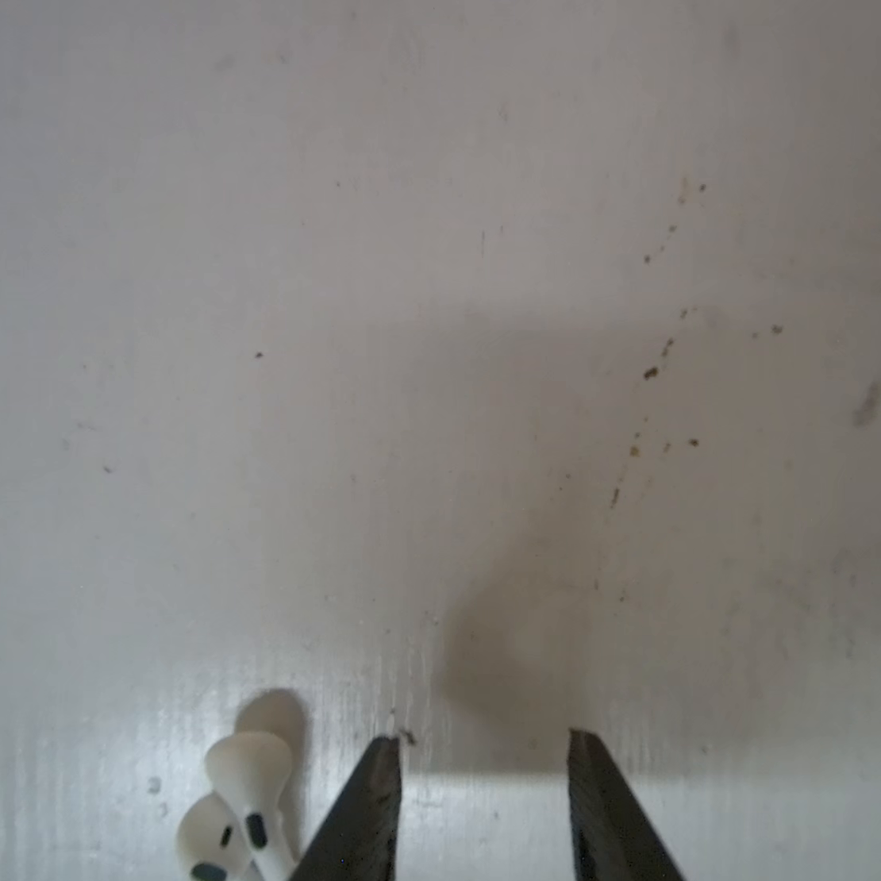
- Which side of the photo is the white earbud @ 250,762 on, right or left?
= left
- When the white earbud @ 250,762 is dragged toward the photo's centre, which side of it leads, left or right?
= right
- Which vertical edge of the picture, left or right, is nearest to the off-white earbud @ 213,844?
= left
